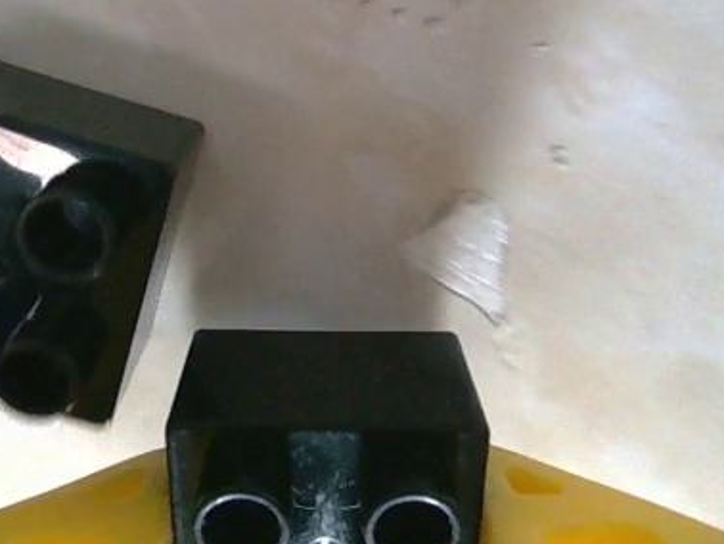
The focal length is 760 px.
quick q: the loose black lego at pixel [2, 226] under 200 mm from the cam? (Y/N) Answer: Y
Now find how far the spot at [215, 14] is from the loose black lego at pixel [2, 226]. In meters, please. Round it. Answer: ~0.03 m
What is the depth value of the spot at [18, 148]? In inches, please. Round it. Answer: ~3 in
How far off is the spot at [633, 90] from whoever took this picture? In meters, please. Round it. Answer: ~0.09 m
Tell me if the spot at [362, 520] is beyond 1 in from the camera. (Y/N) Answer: Y
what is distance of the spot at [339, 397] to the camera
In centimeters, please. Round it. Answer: ~8 cm
